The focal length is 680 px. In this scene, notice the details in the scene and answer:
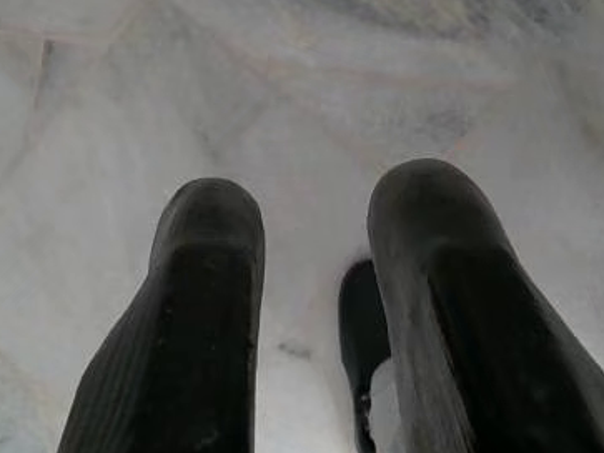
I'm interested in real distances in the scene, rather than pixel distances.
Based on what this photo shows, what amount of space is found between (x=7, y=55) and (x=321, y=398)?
0.455 meters

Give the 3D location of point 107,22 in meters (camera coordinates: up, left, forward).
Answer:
(0.199, 0.191, 0.642)

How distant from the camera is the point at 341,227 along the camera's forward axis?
0.645 meters

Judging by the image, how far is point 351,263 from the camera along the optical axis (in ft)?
2.124

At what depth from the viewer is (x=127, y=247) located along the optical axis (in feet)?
2.150

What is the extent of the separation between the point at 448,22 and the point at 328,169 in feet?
0.583

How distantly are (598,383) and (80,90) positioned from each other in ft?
2.124

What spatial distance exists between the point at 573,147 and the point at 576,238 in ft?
0.279

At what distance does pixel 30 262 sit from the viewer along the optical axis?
661mm

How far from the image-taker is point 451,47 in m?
0.630

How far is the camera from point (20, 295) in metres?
0.664

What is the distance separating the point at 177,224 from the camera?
0.087m

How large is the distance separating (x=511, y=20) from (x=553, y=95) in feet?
0.262

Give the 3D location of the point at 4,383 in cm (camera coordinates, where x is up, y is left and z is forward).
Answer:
(-15.6, 29.6, 67.0)

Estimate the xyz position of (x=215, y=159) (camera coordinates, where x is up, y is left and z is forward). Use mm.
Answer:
(65, 84, 646)

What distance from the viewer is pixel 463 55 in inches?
24.81

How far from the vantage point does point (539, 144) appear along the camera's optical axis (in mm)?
634

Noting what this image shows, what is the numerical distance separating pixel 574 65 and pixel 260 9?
29.9cm
